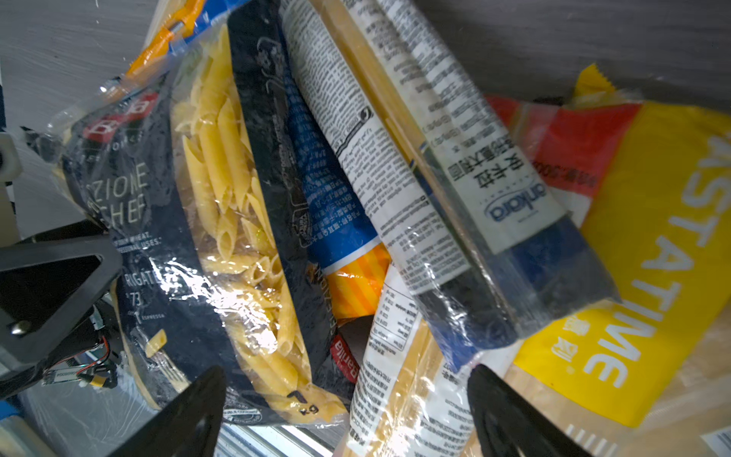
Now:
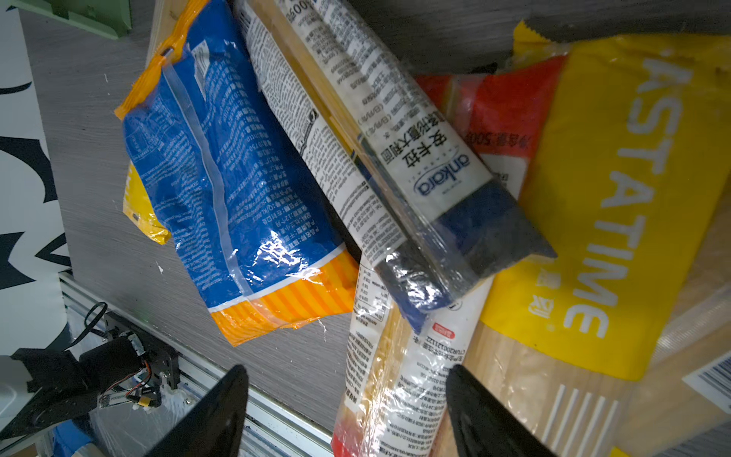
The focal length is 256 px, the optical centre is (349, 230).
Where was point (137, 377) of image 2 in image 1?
[91, 353]
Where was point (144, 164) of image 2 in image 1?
hidden
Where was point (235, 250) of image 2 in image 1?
hidden
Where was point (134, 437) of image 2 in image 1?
[75, 415]
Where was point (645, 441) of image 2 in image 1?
out of view
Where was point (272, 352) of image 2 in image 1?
hidden
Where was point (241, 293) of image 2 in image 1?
hidden
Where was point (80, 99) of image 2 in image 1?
[56, 20]
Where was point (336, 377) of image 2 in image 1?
hidden
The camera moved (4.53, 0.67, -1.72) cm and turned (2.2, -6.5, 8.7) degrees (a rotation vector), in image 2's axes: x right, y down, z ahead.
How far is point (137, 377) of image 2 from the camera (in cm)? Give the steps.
Match in image 1: (91, 353)
Lens distortion: small, but non-square pixels can throw off triangulation
Estimated depth ≈ 40.6 cm
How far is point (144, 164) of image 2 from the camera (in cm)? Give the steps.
Match in image 1: hidden, so can't triangulate
Estimated depth ≈ 25.1 cm
